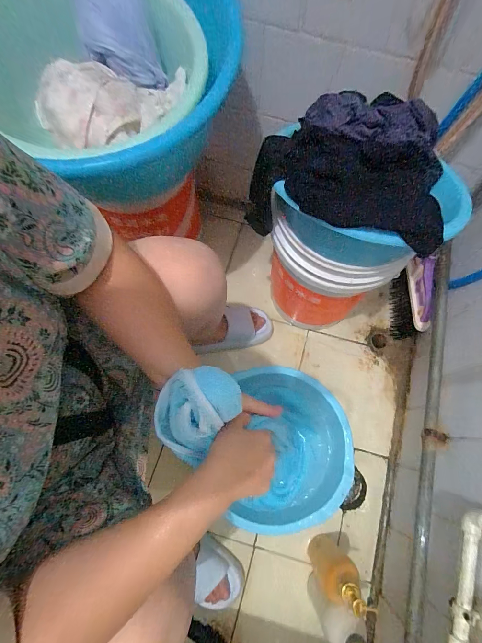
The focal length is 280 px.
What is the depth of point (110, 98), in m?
0.41
